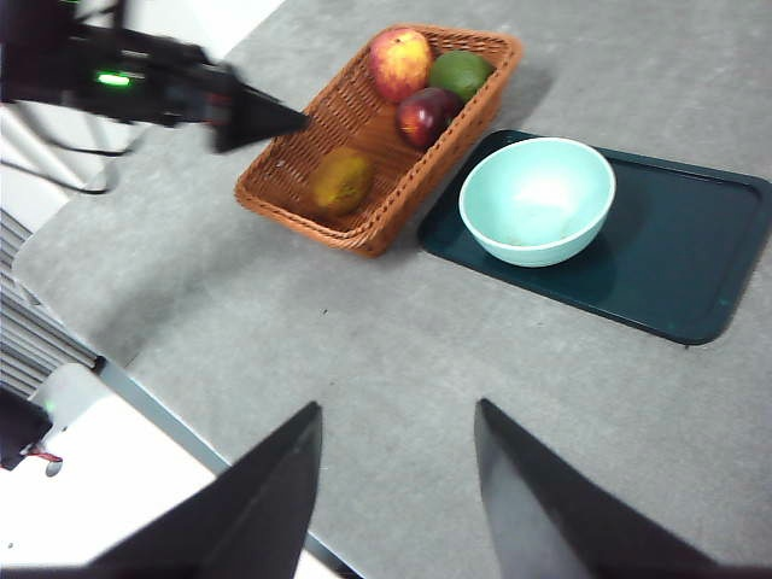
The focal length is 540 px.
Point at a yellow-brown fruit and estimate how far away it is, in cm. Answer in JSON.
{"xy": [341, 177], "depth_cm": 52.6}
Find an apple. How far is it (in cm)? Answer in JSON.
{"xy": [401, 62], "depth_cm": 57.5}
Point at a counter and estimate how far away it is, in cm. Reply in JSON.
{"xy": [398, 326], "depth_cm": 47.3}
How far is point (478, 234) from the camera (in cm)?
42.4
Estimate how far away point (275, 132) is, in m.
0.438
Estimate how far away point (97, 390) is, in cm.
54.0
